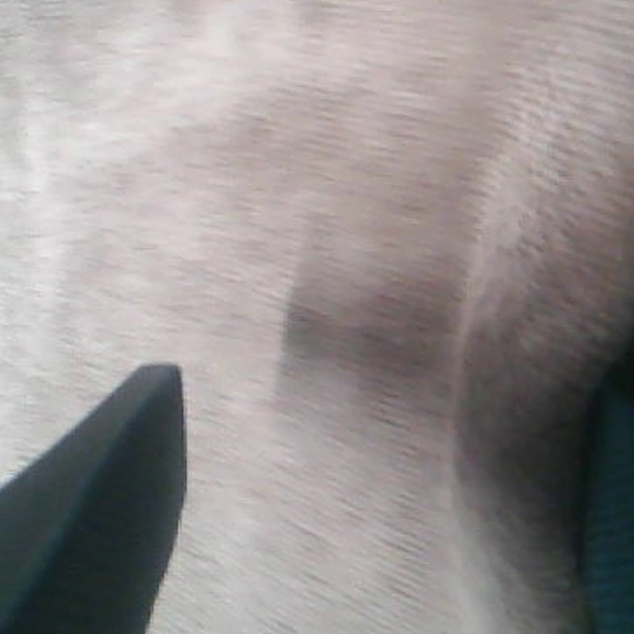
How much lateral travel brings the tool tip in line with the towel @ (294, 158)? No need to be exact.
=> Around 1 centimetre to the left.
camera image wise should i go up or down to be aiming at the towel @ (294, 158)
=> In the picture, up.
